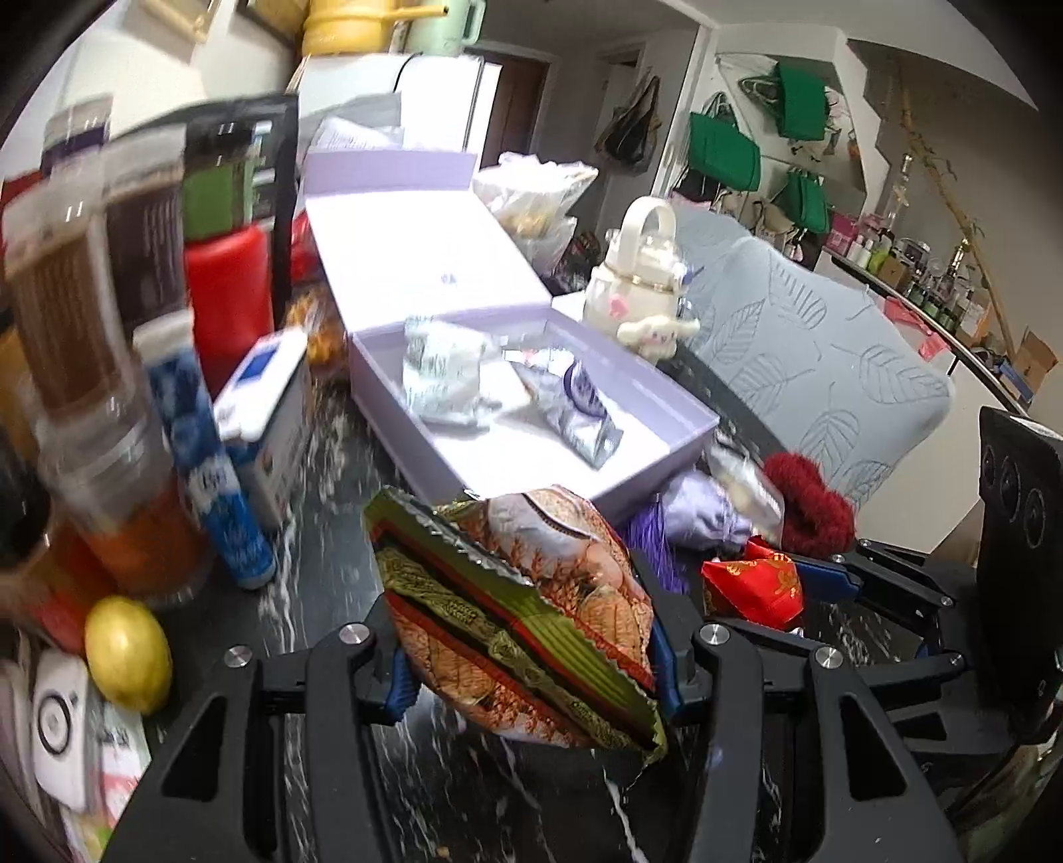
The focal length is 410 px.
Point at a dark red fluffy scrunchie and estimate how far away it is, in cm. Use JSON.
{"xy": [821, 522], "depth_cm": 25.4}
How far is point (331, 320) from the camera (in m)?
0.327
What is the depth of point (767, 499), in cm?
26.5
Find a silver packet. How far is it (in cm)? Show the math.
Pixel: (559, 385)
Opposite edges: (536, 349), (605, 461)
Size in pixels = √((605 − 536)² + (461 − 349)²) = 132 px
Physical size ≈ 10.7 cm
Depth = focal length × physical size ÷ size in pixels = 410 × 10.7 ÷ 132 = 33.2 cm
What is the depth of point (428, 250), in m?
0.371
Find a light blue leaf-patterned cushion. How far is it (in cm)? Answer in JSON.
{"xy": [802, 346], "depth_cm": 50.6}
